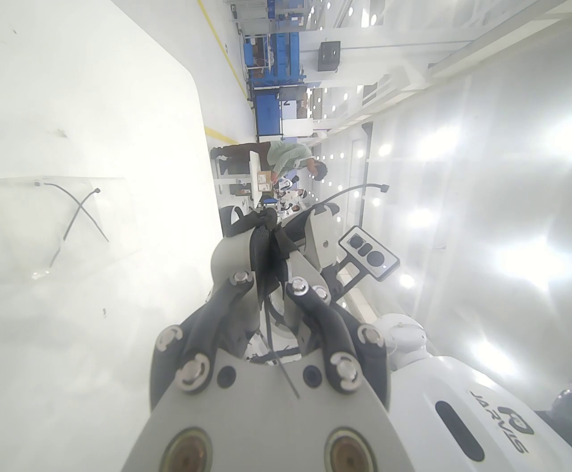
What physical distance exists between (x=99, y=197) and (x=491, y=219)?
14.266 ft

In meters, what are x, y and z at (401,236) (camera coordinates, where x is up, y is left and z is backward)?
(-0.054, -2.854, -4.498)

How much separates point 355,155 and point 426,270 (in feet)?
12.617

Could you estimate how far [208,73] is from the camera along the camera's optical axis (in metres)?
2.611

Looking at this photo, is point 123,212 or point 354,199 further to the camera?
point 354,199

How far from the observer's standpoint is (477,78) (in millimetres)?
3079

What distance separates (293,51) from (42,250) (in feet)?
19.682

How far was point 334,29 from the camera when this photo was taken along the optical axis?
4.087 m

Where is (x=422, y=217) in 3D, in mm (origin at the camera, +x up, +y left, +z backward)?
(331, -2965, -4021)

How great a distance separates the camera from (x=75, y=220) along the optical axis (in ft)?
0.734

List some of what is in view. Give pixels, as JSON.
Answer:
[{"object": "clear tray", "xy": [111, 224]}, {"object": "thin black strap", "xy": [273, 353]}]

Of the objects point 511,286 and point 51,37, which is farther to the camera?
point 511,286

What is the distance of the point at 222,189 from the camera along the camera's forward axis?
2922mm

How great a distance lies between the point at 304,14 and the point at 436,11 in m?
2.302

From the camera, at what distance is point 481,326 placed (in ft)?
10.205

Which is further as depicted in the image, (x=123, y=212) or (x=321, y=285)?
(x=123, y=212)

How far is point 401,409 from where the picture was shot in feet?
1.145

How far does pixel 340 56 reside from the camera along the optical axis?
169.83 inches
